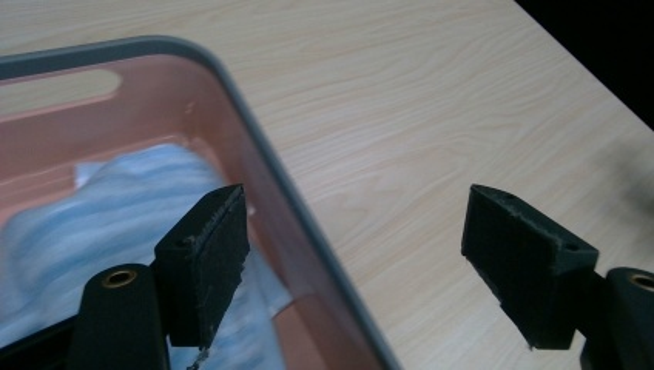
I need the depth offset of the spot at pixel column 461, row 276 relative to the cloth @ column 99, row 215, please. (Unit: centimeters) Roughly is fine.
7
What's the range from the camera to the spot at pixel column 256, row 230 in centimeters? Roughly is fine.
25
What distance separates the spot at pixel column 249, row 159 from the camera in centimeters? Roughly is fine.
22
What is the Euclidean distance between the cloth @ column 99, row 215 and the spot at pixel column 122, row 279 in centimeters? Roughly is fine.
18
